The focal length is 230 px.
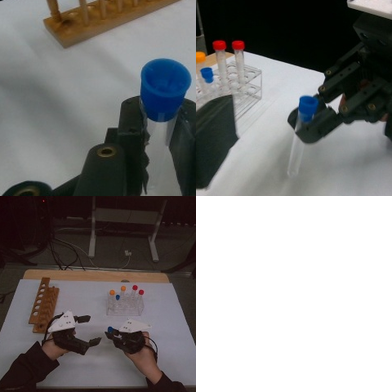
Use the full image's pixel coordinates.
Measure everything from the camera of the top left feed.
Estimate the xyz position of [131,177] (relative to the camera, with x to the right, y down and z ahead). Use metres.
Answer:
(0.012, 0.028, 0.079)

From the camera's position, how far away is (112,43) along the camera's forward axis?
1.117ft

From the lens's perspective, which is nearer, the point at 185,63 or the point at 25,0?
the point at 185,63

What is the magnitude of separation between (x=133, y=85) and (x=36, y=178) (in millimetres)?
147

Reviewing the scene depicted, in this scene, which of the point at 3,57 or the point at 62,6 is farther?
the point at 62,6

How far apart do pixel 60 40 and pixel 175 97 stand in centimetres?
29.7

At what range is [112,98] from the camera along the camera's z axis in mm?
271

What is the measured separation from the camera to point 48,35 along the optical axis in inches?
14.55

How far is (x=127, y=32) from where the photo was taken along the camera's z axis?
0.355m

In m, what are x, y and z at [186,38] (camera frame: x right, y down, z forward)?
(0.132, -0.090, 0.330)

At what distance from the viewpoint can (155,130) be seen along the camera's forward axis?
0.271 ft

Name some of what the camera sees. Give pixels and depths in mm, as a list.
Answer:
- blue cap (166, 89): 68 mm

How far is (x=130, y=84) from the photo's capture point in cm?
28.2

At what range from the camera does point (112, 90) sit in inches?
11.04

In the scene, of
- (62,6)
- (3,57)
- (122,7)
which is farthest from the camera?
(62,6)

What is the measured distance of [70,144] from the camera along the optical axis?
0.238 m

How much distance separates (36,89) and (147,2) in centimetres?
23.0

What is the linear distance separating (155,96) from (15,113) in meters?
0.236
